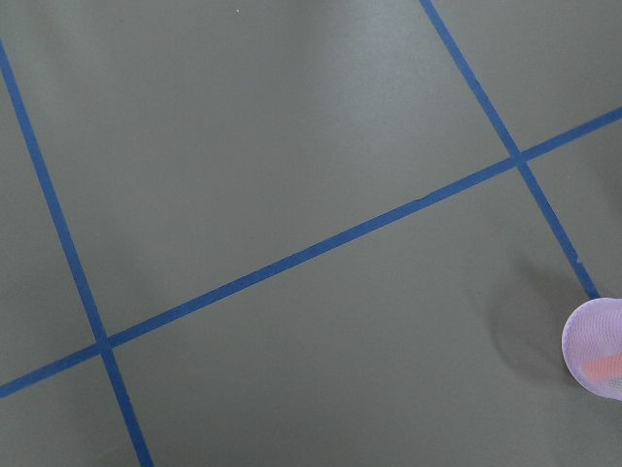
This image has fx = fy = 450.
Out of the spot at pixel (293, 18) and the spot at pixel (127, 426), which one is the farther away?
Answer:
The spot at pixel (293, 18)
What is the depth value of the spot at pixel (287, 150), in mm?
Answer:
~416 millimetres
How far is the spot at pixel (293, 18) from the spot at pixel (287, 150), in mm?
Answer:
~134 millimetres
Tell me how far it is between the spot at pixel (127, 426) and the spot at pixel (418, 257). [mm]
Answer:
~286 millimetres
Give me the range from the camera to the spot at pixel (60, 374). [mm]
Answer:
~384 millimetres
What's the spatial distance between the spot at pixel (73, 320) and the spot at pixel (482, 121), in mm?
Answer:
~409 millimetres
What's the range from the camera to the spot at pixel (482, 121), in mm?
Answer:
~419 millimetres
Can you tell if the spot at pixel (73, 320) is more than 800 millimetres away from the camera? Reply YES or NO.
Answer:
NO
